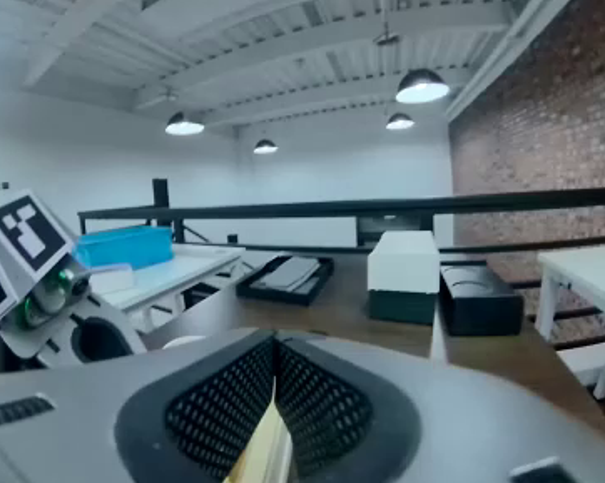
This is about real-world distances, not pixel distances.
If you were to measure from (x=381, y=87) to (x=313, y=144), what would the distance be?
180.0 cm

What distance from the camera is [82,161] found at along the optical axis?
8.768ft

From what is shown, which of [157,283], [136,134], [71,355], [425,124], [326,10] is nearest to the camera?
[71,355]

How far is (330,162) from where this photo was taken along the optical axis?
504.8cm

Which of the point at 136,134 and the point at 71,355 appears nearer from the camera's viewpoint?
the point at 71,355

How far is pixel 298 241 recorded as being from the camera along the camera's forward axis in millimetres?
4952

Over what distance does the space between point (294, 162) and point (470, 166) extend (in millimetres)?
3378

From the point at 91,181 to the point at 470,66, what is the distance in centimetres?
631.2

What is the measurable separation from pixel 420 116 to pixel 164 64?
184.42 inches

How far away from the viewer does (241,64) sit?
2731mm

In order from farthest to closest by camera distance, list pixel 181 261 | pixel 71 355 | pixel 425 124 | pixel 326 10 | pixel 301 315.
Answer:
pixel 425 124 → pixel 326 10 → pixel 181 261 → pixel 301 315 → pixel 71 355

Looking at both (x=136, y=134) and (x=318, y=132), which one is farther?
(x=318, y=132)

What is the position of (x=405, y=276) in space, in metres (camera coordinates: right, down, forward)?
(0.210, 0.074, 0.509)

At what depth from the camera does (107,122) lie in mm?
2930

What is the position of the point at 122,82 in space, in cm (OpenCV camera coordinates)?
(-277.0, -242.4, 285.9)

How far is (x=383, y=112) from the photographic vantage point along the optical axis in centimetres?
463.2

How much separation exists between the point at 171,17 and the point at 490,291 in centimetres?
275.9

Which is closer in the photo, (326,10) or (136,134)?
(326,10)

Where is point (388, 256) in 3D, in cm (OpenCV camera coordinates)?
(17.6, 3.3, 51.2)

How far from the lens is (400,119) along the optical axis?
4159mm

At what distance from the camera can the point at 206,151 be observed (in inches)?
188.27

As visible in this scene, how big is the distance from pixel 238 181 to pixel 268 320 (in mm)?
5511

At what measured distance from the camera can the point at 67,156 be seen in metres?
2.471
